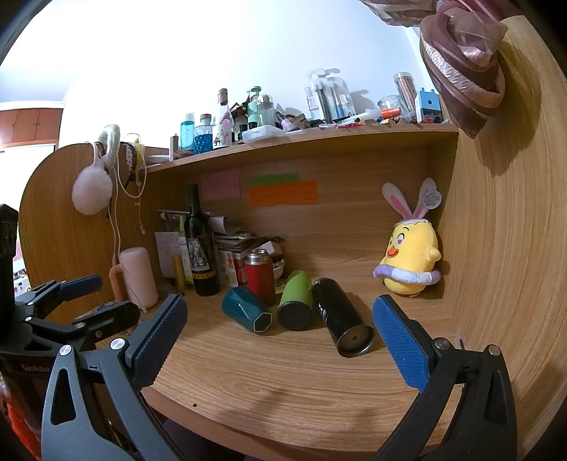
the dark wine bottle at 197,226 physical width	7.2 cm
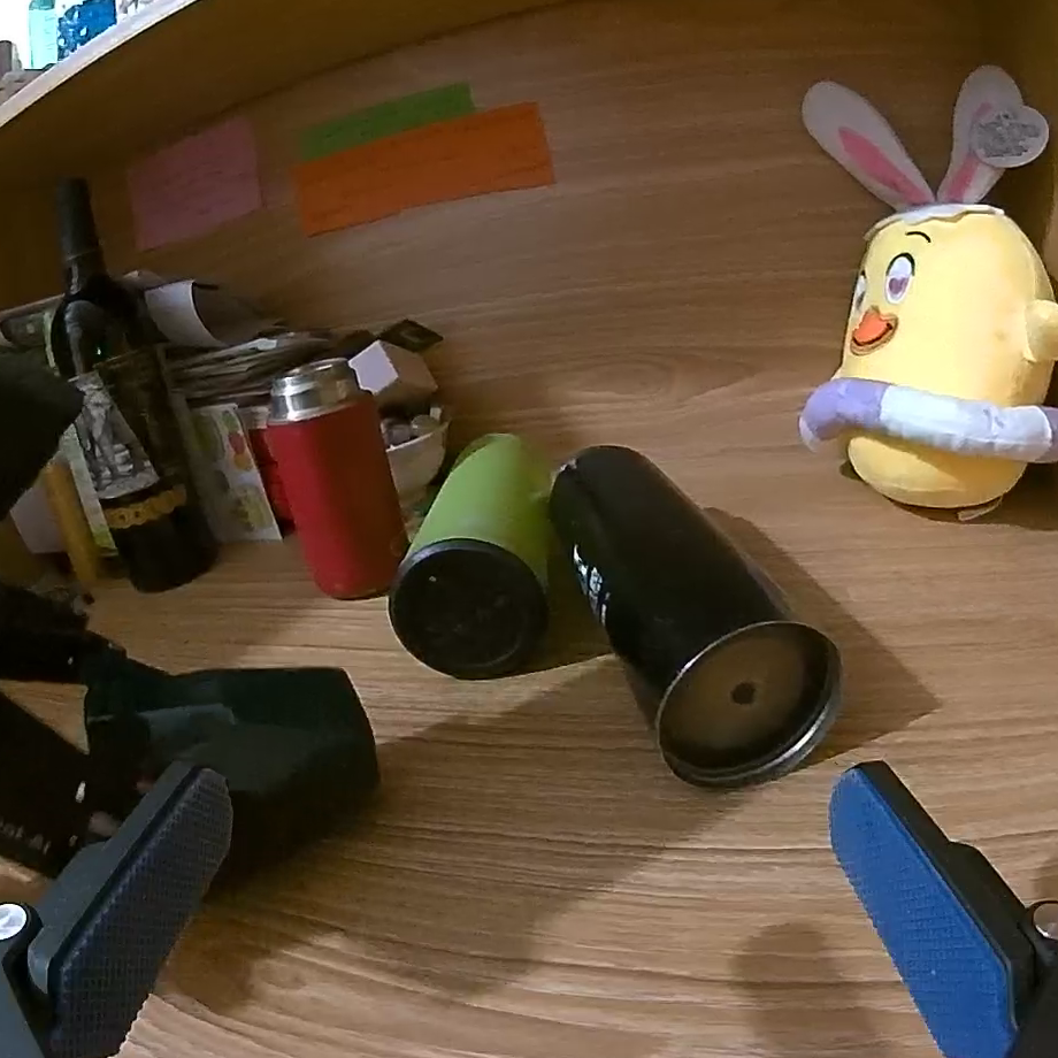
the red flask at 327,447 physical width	5.9 cm
